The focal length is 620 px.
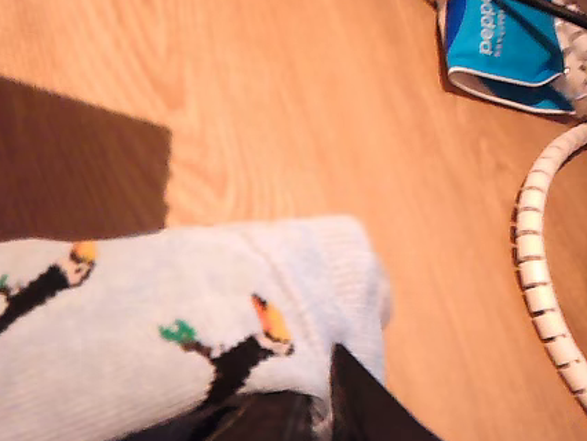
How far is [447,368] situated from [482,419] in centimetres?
2.2

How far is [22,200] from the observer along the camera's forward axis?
0.198 meters

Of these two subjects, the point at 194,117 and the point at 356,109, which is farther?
the point at 356,109

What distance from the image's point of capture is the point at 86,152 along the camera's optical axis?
21.5 cm

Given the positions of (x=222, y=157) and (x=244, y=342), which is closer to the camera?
(x=244, y=342)

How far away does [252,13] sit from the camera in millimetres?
282

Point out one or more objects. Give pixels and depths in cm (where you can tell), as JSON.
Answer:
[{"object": "white coiled cable", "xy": [543, 285]}, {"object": "blue packet", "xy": [495, 17], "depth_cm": 31.5}]

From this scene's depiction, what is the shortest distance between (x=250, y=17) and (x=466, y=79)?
11.3 centimetres

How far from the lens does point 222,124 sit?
9.65 inches

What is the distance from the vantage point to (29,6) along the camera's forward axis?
234 mm

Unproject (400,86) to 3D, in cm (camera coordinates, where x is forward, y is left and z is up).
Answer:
(30.1, -5.2, 6.5)

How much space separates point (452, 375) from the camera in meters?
0.235

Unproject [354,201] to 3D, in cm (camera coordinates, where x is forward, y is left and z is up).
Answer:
(25.5, -2.5, 0.8)

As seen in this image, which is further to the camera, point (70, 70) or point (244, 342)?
point (70, 70)

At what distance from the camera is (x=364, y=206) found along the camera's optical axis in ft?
0.840

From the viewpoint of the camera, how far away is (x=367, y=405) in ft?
0.327

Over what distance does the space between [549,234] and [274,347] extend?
218mm

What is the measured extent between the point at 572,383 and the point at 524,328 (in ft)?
0.093
